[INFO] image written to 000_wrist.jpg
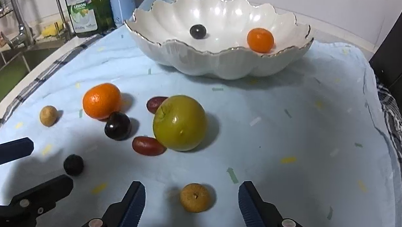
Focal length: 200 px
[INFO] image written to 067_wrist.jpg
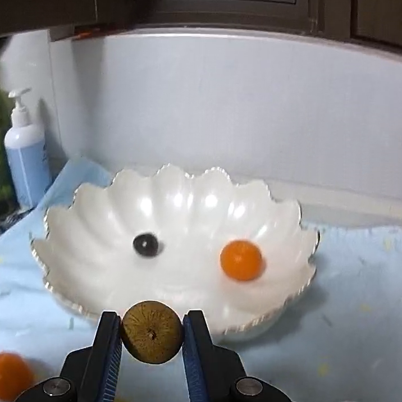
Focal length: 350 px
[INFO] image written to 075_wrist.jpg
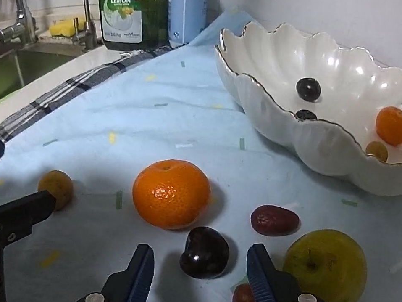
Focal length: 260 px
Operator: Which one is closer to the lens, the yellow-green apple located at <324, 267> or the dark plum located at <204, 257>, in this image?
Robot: Going with the yellow-green apple.
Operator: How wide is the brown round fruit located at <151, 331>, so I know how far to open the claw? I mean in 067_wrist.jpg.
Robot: It's about 0.8 inches across.
